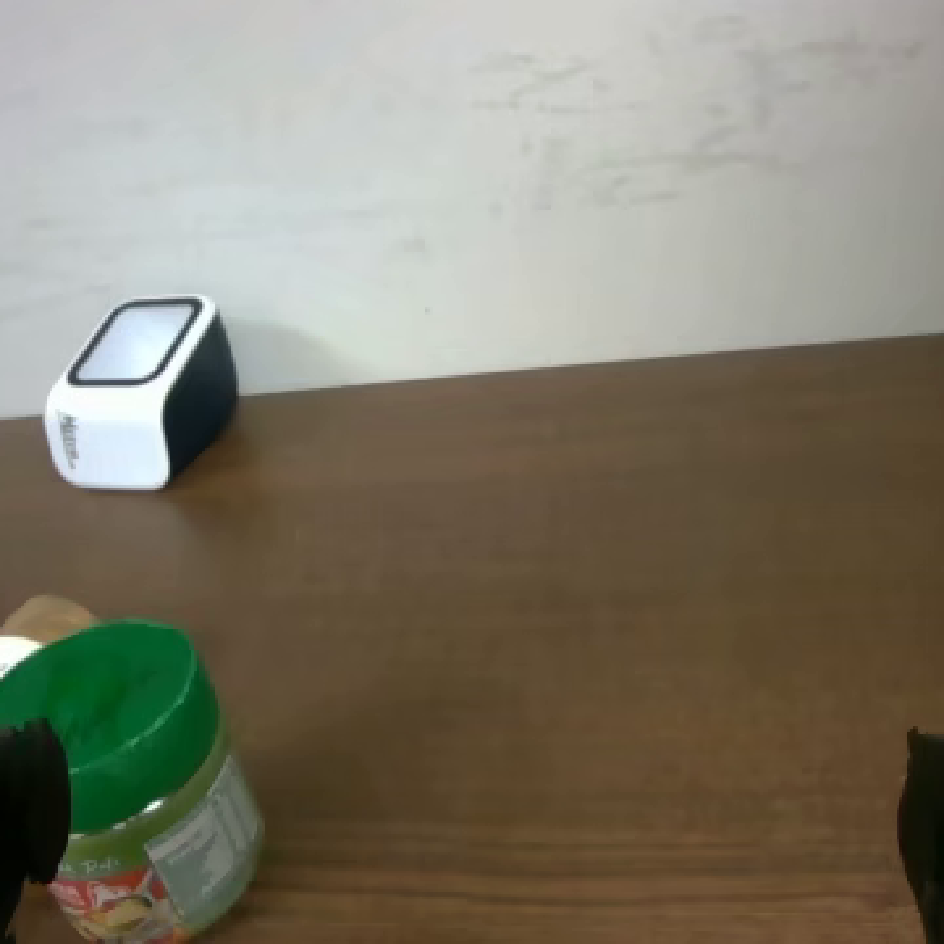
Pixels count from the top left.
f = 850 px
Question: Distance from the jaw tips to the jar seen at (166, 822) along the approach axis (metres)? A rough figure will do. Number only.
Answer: 0.11

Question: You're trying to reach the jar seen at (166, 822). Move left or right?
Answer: left

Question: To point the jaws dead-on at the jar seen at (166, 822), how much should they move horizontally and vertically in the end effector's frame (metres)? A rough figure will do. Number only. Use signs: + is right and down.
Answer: (-0.08, 0.12)

